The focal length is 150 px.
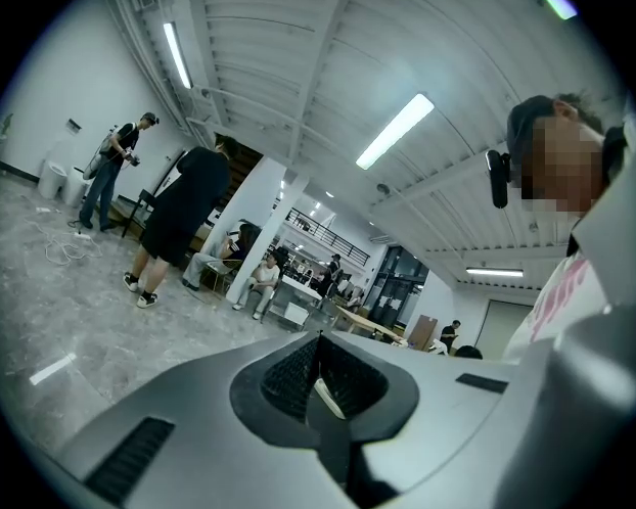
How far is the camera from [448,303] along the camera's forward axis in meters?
3.596

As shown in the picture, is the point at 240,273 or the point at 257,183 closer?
the point at 240,273

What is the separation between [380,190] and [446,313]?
4102mm

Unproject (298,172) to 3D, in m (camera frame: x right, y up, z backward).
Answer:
(-0.368, 1.528, -2.651)

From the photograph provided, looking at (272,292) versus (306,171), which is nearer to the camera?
(272,292)

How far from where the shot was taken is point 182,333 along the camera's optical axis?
992mm

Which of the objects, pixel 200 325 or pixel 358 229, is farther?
pixel 358 229

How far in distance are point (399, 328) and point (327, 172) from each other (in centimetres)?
514.8

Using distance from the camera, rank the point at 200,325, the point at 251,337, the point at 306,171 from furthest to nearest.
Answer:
the point at 306,171 > the point at 251,337 > the point at 200,325

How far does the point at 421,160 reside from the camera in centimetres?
153.3

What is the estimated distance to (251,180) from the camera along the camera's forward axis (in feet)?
8.536

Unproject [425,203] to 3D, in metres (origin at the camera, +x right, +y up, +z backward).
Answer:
(1.735, 0.817, -2.132)

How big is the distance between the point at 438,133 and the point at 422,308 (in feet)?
15.953

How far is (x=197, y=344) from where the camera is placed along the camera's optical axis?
39.49 inches

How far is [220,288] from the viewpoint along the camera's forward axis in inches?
92.00

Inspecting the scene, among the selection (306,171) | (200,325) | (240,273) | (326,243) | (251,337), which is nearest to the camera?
(200,325)

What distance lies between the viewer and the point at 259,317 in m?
2.181

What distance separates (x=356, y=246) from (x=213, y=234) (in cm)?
456.1

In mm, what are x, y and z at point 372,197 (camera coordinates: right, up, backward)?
(1053, 1095, -2787)

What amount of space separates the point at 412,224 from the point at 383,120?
2063 millimetres

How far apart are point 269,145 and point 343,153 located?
1.418 meters

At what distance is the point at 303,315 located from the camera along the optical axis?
2.300m

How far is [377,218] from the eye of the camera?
10.123 feet
